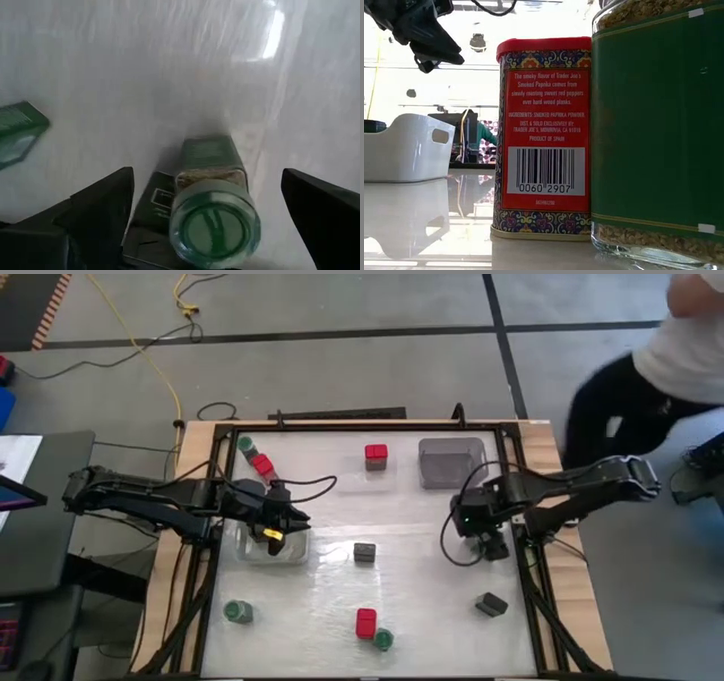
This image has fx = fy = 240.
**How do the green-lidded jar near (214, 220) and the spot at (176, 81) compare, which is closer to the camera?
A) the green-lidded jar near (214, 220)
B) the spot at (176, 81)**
A

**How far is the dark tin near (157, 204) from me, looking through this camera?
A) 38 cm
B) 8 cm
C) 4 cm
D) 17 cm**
D

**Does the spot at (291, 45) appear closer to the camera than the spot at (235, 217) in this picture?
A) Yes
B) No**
B

